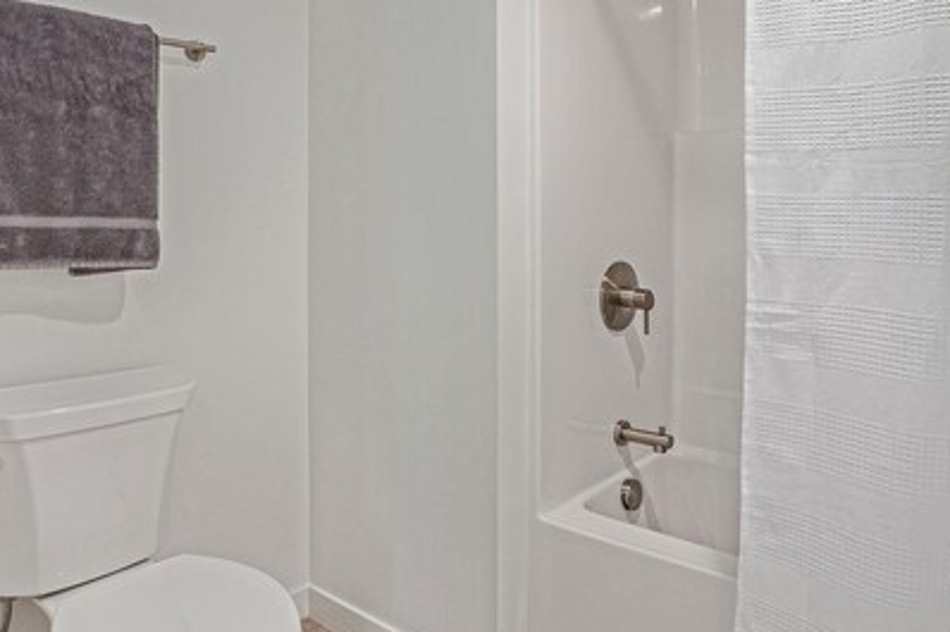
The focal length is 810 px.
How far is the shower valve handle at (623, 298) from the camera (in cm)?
230.1
